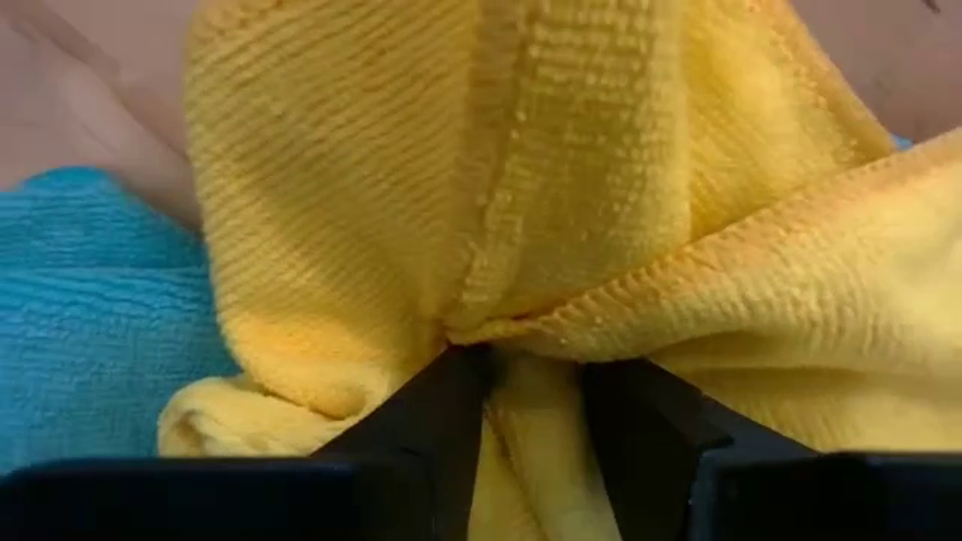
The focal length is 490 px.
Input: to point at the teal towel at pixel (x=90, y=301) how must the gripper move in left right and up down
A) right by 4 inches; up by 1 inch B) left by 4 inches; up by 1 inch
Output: B
